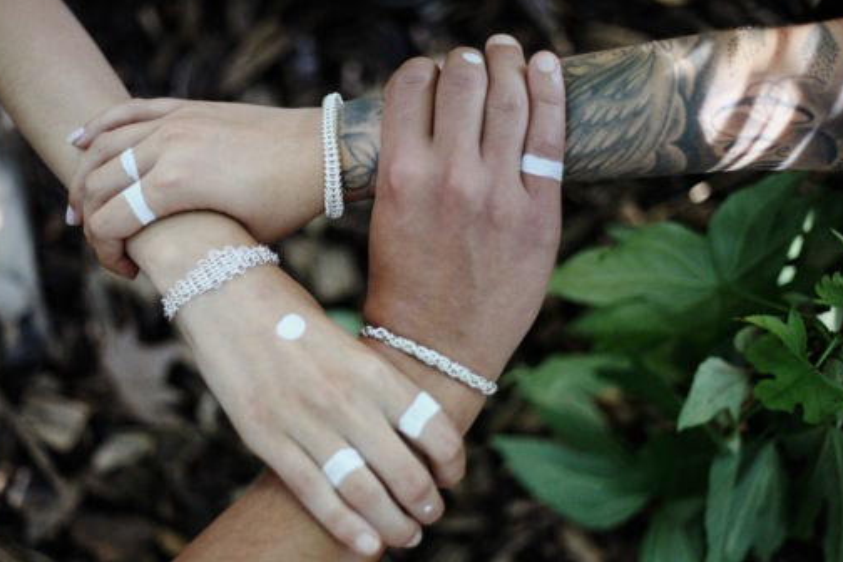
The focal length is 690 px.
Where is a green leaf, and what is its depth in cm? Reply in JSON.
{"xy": [574, 480], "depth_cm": 38.7}
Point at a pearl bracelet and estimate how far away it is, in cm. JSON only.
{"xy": [432, 358], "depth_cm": 29.6}
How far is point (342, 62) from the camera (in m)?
0.55
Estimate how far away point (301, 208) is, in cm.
32.9
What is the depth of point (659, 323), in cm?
36.1
